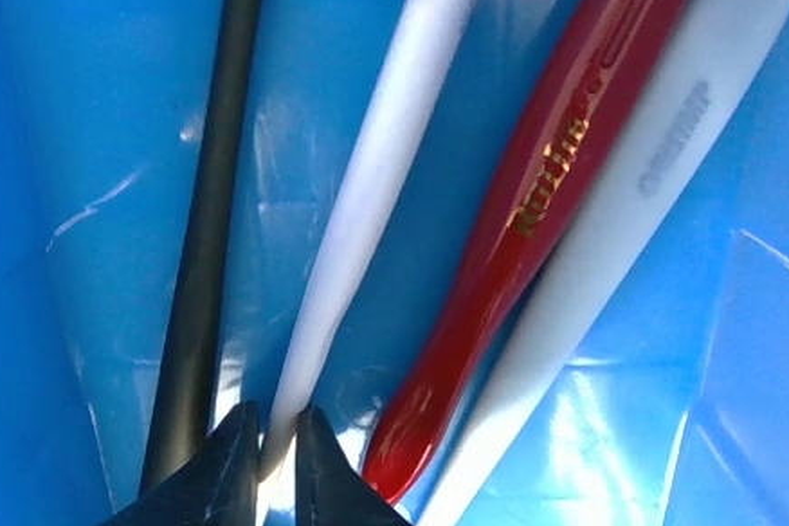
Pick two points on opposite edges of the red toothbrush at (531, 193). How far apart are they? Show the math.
True span ~ 1.4 cm
Edges: (496, 175), (572, 214)
Span in the image = sqrt((572 - 496)**2 + (214 - 175)**2) = 85 px
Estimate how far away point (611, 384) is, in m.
0.140
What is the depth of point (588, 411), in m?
0.144
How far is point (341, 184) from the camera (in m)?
0.127
